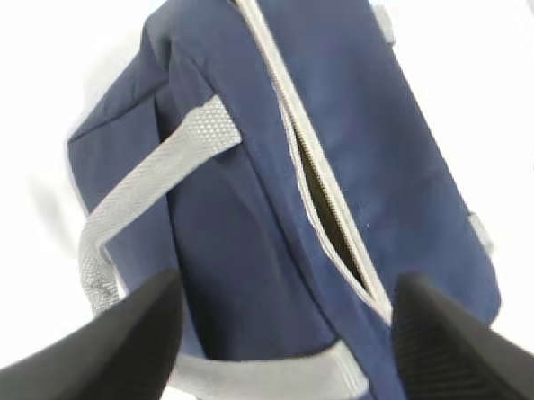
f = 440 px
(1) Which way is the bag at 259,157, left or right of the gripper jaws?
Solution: left
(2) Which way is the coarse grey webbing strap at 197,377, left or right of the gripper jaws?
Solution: left
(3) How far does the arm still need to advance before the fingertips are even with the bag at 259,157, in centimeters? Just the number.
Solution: 3.1
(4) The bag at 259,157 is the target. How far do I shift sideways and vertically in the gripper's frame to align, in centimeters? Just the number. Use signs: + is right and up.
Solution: [-1.0, 3.7]
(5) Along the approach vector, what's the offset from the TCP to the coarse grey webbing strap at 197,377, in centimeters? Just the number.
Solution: 4.8
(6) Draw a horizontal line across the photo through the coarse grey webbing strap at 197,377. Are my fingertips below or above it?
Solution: above
